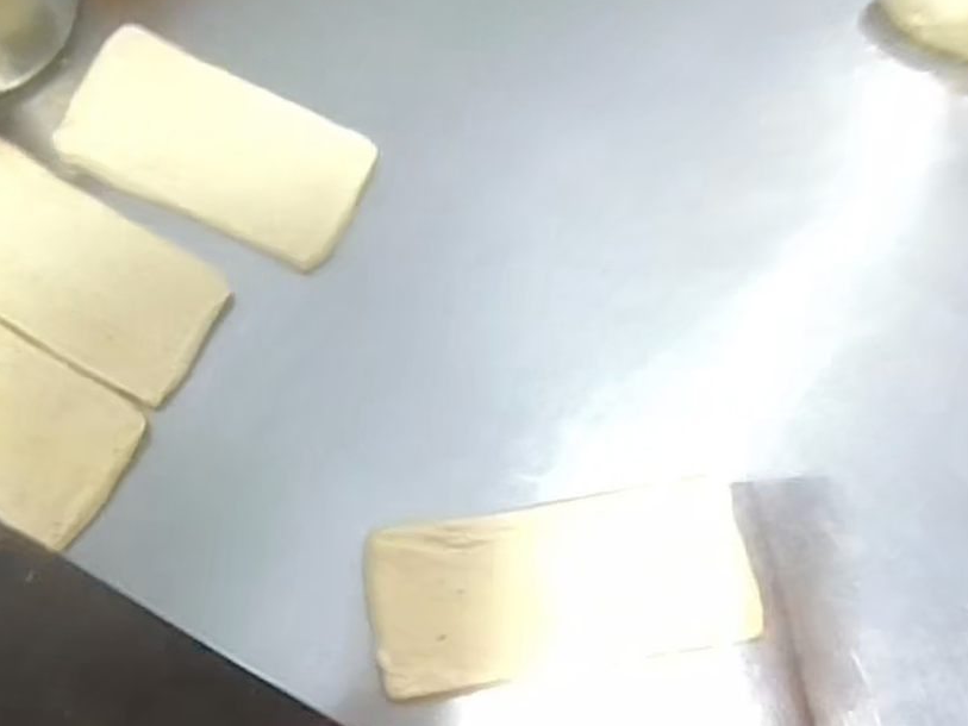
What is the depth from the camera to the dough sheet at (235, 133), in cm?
54.3
